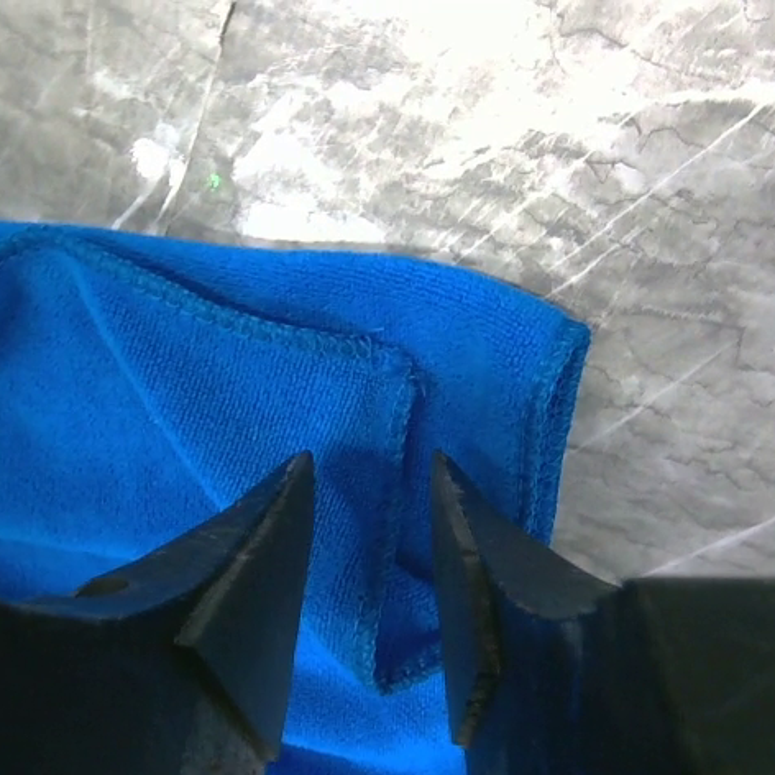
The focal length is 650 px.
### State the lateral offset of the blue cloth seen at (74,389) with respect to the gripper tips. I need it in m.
left: 0.080 m

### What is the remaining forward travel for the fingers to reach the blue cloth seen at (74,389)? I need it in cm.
roughly 2.9 cm

